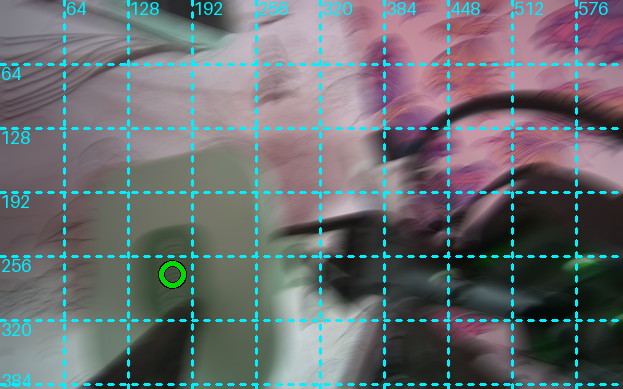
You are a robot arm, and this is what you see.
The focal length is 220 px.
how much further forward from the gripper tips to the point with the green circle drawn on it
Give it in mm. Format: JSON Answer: {"estimate_mm": 12}
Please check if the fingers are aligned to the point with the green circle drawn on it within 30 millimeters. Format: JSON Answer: {"estimate": false}
